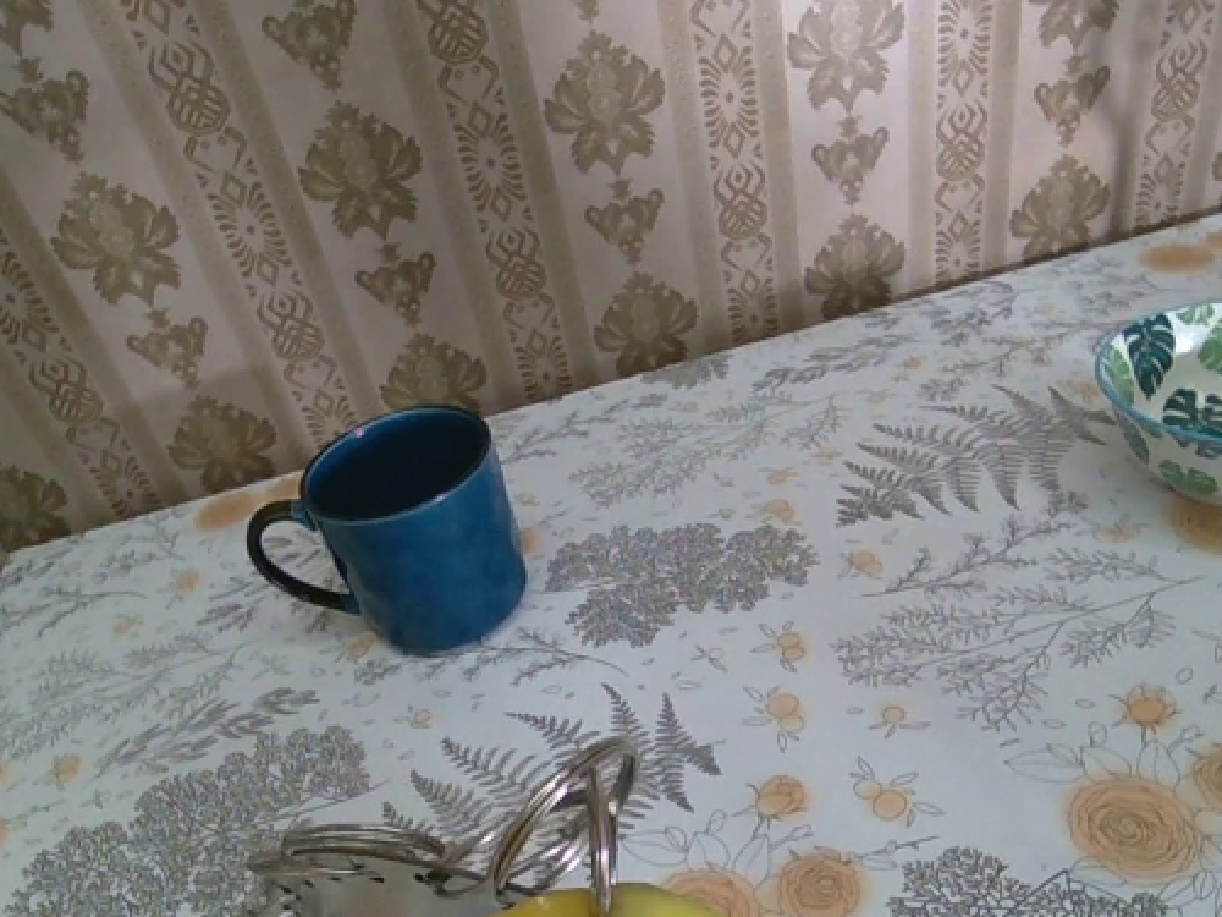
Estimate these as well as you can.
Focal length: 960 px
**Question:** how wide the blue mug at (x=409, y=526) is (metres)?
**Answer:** roughly 0.119 m

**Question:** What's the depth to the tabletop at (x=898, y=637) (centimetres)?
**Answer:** roughly 40.0 cm

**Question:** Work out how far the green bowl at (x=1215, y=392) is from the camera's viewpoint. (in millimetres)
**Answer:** roughly 450 mm

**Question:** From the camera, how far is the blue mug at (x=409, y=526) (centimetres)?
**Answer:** roughly 39.5 cm

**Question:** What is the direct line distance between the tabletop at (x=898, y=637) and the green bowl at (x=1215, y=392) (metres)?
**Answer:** roughly 0.210 m

